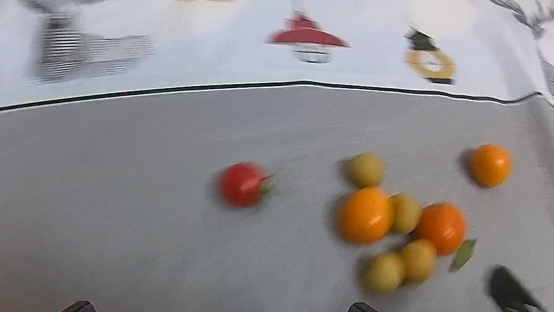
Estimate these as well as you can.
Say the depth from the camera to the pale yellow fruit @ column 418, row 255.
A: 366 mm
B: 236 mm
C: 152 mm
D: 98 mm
B
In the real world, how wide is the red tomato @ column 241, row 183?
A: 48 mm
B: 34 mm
B
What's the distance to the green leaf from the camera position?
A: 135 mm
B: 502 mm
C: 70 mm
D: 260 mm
D
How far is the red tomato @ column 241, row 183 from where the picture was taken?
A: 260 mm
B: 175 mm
A
